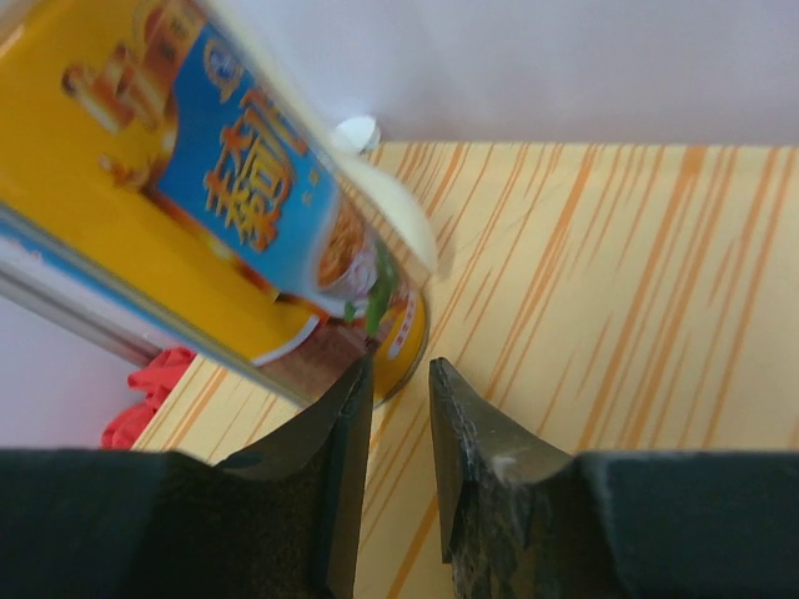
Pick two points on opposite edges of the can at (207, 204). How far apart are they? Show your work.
Real size: about 5.7 cm
Edges: (105, 293), (296, 127)
Size in pixels = sqrt((296 - 105)^2 + (293 - 127)^2) = 253 px
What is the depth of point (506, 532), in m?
0.054
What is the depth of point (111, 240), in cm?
9.2
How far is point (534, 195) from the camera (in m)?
0.183
